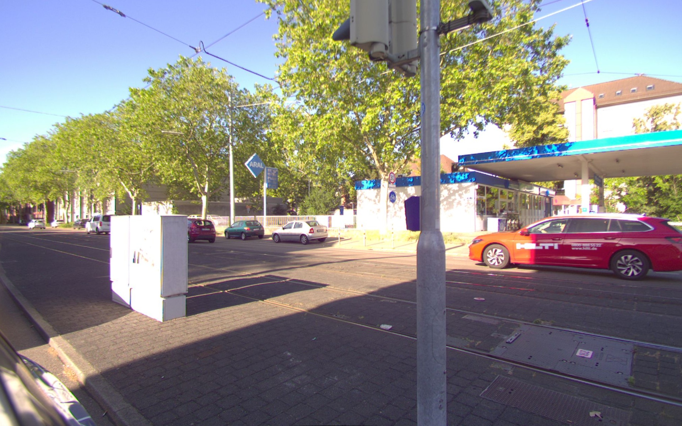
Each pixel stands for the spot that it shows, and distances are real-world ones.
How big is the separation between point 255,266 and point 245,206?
4394cm

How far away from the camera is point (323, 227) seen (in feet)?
71.0

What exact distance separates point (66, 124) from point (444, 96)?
6295 cm

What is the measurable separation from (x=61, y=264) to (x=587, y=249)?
1474 cm

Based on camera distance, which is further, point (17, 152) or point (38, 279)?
point (17, 152)

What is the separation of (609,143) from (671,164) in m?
9.66

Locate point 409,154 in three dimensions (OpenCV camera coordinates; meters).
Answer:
(4.13, -3.15, 20.03)

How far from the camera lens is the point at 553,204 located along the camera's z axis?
4138cm

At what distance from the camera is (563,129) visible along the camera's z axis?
160 feet

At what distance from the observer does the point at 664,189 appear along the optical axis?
35.5 metres

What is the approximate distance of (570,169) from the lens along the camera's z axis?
83.6 ft

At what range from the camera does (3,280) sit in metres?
8.51

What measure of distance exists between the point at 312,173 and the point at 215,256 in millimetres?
46269

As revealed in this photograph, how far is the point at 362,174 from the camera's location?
6062cm

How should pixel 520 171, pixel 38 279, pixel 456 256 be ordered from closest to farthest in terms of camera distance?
1. pixel 38 279
2. pixel 456 256
3. pixel 520 171

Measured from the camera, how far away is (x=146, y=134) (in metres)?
33.1

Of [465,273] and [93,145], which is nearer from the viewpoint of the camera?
[465,273]

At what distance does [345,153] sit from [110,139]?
28.9 meters

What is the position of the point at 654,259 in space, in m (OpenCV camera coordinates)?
(6.90, 1.01, 7.67)

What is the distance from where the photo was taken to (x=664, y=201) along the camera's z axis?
119ft

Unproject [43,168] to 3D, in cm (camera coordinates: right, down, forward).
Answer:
(-5226, -746, 6332)

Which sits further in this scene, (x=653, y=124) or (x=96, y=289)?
(x=653, y=124)

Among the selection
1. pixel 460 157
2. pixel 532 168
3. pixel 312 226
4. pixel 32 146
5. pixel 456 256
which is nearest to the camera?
pixel 456 256
